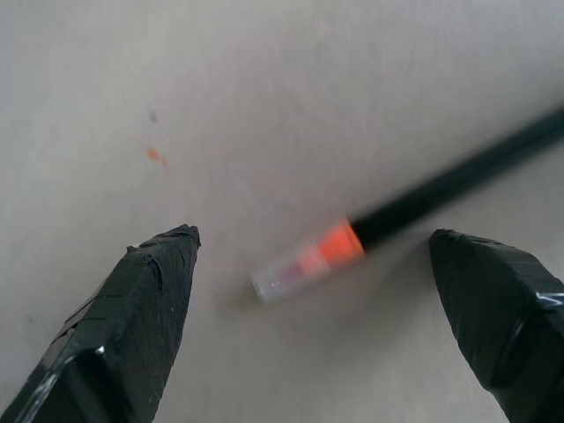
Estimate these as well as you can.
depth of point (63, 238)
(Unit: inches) 5 in.
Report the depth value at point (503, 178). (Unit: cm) 10 cm.
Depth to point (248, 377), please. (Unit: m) 0.10 m.
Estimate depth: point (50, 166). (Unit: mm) 127 mm.
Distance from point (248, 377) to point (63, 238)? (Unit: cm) 8 cm.
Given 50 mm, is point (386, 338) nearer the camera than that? No.
